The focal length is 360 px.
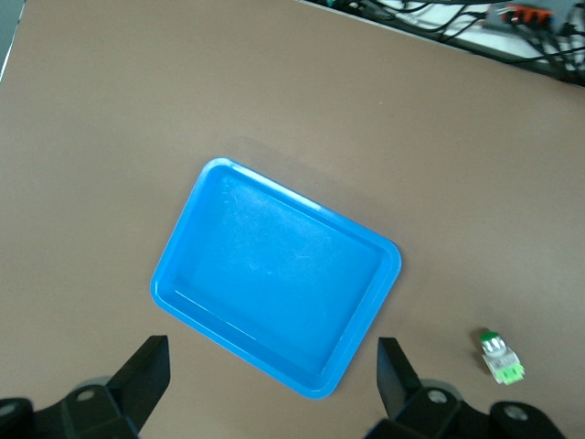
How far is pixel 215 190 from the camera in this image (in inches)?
22.61

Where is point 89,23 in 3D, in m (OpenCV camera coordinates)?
(-0.362, -0.351, 0.616)

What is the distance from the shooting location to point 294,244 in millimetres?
552

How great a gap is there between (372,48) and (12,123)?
2.149 ft

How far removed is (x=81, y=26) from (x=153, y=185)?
12.40 inches

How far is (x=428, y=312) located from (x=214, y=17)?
57.1cm

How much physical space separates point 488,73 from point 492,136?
0.089m

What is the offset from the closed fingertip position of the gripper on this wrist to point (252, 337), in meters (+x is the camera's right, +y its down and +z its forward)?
(-0.058, 0.121, 0.402)

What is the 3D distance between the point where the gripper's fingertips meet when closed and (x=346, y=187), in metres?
0.400

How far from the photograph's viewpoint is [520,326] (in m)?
0.493

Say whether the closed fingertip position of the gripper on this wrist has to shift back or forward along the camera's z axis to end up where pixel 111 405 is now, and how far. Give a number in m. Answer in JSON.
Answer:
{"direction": "back", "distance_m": 0.065}

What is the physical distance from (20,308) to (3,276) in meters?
0.070

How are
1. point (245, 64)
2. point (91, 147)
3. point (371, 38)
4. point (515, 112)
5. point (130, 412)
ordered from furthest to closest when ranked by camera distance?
point (91, 147) → point (245, 64) → point (371, 38) → point (515, 112) → point (130, 412)

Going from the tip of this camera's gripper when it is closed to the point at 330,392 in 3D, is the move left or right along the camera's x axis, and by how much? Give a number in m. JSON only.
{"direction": "right", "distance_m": 0.062}

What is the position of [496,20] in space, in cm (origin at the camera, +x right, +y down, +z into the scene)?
(27.5, -27.7, 48.0)

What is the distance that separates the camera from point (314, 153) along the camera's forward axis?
1.788 ft

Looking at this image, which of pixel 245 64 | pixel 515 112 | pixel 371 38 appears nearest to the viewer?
pixel 515 112

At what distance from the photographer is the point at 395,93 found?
0.521 meters

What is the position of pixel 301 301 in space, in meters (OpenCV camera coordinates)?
(0.009, 0.121, 0.551)

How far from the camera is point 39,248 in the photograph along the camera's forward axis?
0.642 metres

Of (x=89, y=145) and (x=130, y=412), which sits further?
(x=89, y=145)

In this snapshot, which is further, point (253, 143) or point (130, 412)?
point (253, 143)

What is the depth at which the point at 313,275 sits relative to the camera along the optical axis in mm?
547

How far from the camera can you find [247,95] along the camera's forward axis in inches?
22.21

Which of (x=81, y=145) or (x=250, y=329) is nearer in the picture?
(x=250, y=329)

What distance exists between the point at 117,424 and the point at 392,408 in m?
0.087

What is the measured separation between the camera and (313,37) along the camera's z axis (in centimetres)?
54.3
